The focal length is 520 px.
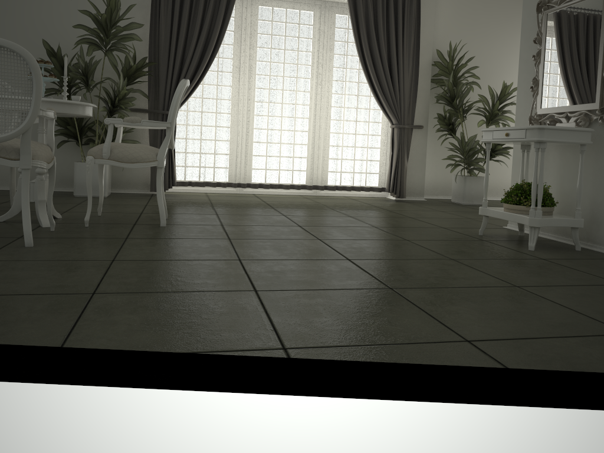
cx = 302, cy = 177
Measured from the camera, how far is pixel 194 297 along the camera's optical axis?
77.5 inches

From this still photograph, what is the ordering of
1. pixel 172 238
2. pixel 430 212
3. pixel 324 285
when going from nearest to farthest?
pixel 324 285 < pixel 172 238 < pixel 430 212

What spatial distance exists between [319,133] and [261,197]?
1096 mm

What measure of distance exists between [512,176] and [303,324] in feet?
10.7

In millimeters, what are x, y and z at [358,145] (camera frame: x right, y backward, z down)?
(712, -6579, -395)

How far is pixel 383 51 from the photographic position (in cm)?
631

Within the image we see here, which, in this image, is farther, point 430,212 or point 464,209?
point 464,209

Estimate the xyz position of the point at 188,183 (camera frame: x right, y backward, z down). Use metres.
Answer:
(-1.34, -6.15, 0.07)

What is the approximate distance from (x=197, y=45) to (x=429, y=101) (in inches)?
126

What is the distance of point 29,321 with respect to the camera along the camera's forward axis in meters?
1.63

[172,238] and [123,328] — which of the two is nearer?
[123,328]

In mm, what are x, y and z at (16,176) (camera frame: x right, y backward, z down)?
(-3147, -5746, -13)

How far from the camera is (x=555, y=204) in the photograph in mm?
3606

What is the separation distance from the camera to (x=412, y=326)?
1750 mm

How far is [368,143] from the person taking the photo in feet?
21.6

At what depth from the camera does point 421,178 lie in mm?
6831

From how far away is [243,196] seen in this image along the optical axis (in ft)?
20.3

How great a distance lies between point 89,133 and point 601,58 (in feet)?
16.5

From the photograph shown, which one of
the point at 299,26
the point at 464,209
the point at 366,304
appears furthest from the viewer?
the point at 299,26

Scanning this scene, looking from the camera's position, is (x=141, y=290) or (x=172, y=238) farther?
(x=172, y=238)

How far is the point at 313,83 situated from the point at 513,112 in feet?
10.0

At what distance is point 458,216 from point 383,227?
1.35 meters

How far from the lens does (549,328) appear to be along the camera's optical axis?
1.79 m
